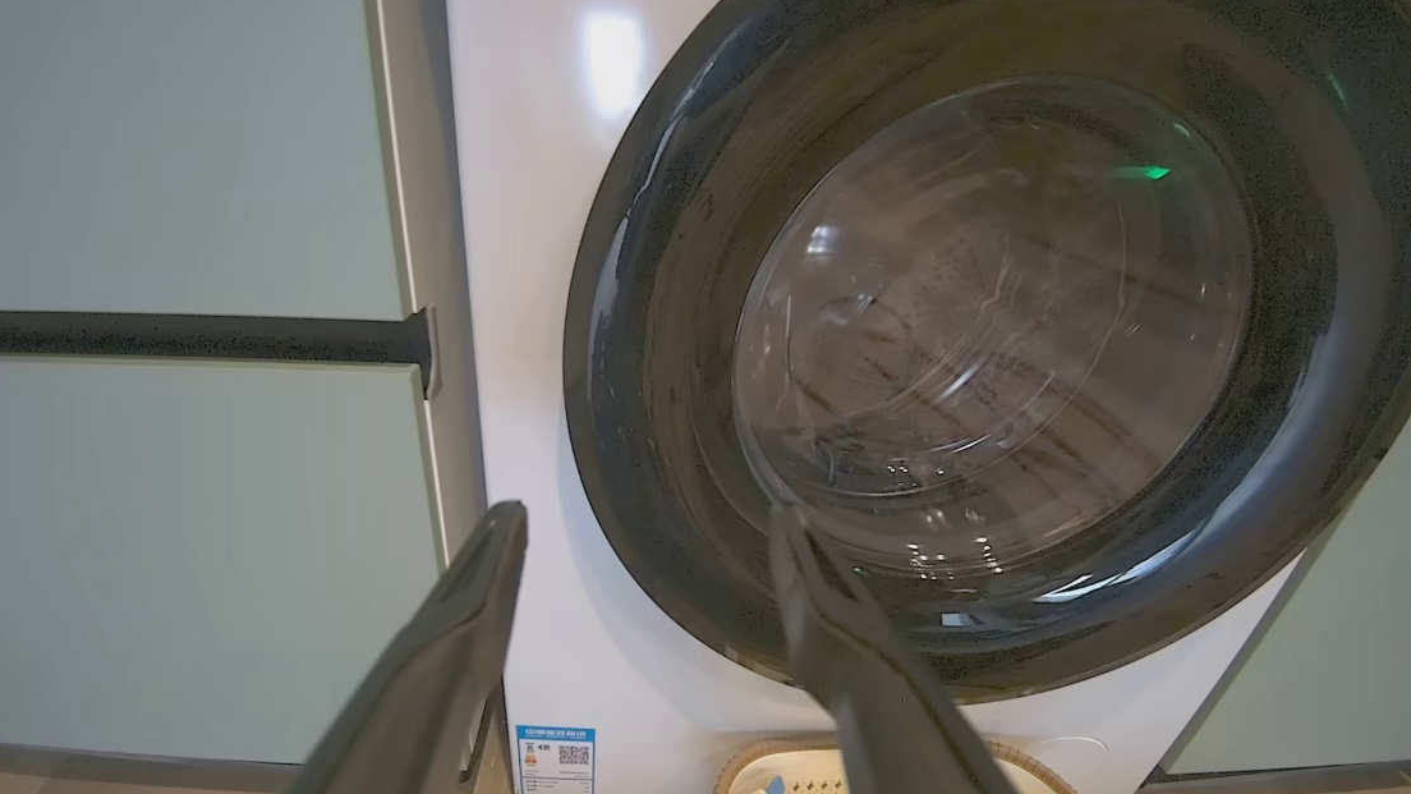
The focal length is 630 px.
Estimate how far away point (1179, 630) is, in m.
0.402
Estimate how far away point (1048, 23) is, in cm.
27.4
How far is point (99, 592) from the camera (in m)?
0.455
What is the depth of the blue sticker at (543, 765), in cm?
55.7
